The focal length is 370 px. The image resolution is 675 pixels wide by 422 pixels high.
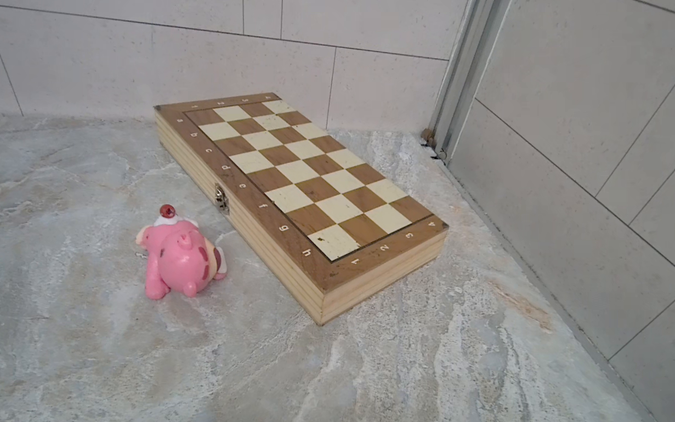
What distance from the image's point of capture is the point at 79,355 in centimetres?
18.7

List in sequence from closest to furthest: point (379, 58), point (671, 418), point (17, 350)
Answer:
1. point (17, 350)
2. point (671, 418)
3. point (379, 58)

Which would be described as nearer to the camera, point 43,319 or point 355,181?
point 43,319

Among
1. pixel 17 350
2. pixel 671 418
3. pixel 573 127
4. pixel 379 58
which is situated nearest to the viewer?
pixel 17 350

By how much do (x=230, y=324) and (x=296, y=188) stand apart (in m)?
0.110

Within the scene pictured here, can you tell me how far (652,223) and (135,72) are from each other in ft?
1.545

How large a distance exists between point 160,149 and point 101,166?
0.167 ft

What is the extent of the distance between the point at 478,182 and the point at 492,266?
14.7 cm

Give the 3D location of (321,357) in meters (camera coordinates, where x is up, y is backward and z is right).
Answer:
(-0.082, -0.209, -0.010)

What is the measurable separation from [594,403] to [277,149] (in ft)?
0.947

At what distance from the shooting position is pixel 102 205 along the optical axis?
28.2 centimetres

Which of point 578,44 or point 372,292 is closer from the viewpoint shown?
point 372,292

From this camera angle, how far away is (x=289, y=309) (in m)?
0.232

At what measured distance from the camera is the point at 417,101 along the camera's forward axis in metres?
0.506

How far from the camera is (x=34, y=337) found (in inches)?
7.53

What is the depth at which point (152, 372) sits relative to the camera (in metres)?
0.185

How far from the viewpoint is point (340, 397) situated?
190 mm

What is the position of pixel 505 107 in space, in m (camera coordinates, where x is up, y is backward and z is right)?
(0.096, -0.400, 0.173)

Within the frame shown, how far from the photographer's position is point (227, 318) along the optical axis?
22.0 cm

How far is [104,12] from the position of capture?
373 millimetres

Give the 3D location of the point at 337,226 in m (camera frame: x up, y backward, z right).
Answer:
(-0.012, -0.258, 0.000)

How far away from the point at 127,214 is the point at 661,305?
0.394m

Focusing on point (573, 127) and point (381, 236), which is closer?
point (381, 236)
